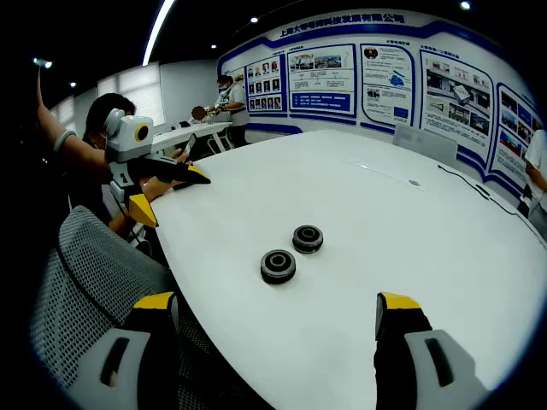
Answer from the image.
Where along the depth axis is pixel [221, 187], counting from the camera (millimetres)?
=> 436 millimetres
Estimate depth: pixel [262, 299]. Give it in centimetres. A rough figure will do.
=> 19 centimetres
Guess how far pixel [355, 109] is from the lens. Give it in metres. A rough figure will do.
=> 1.86 metres
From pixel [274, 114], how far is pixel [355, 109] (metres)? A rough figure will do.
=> 1.49 metres
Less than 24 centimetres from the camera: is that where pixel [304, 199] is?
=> no
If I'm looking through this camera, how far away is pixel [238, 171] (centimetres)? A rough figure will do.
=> 52 centimetres
